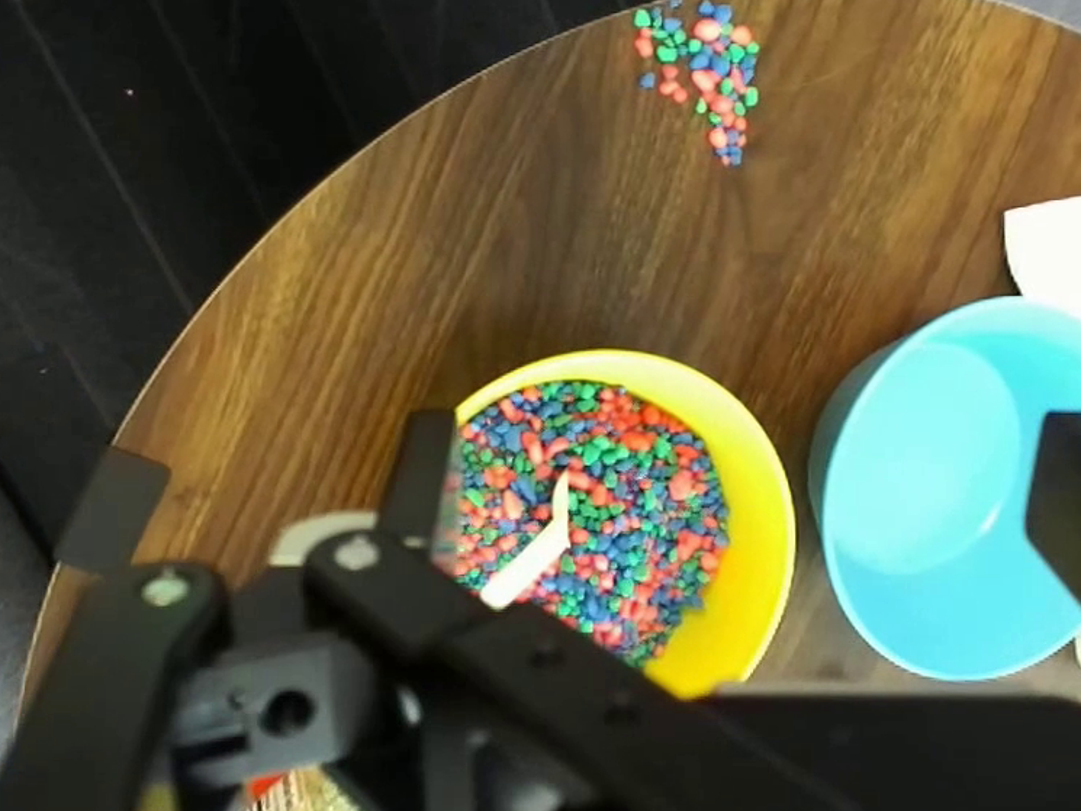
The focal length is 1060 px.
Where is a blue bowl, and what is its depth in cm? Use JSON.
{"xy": [943, 492], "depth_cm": 53.4}
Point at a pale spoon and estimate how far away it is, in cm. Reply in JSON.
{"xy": [531, 559], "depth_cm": 41.4}
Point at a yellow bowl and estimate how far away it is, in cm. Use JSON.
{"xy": [750, 563], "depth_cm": 45.6}
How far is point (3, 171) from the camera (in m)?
1.322
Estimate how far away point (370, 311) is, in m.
0.444
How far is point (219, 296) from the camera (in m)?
0.426
